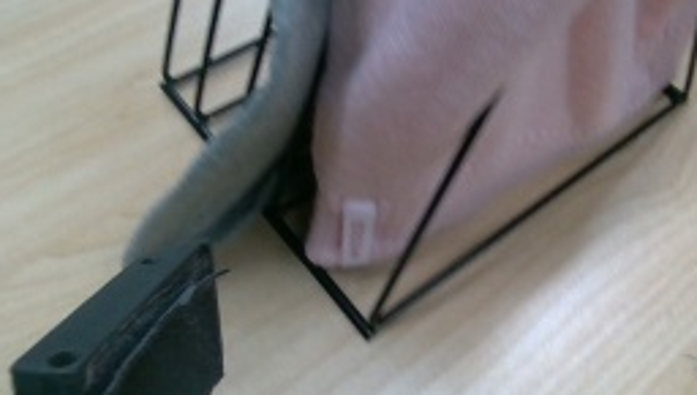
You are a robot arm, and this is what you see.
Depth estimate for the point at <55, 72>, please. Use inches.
Roughly 11.8in.

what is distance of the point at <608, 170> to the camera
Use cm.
25.0cm.

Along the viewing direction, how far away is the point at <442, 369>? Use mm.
That's 202mm.

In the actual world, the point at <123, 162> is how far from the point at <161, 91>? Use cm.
I get 4.3cm.

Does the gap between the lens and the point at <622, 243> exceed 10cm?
Yep

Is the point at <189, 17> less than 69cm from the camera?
Yep

